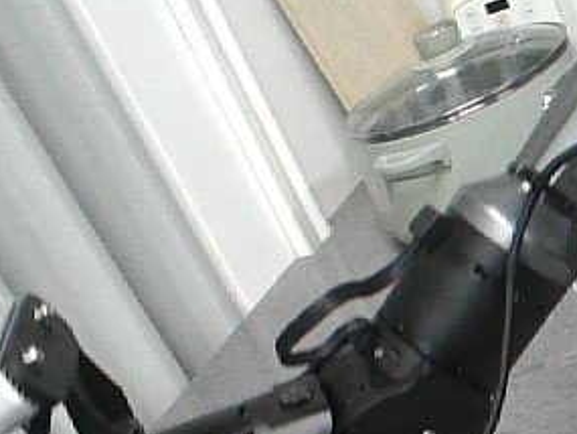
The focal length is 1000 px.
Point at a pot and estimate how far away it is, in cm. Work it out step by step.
Position in the image: (446, 126)
Opposite edges: (373, 201), (531, 24)
Size in pixels = √((531 - 373)² + (201 - 24)²) = 237 px
Actual size ≈ 22.7 cm
Depth = focal length · actual size / size in pixels = 1000 · 22.7 / 237 = 95.8 cm
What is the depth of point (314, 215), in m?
1.174
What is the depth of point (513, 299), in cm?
34.8
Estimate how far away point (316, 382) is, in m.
0.372
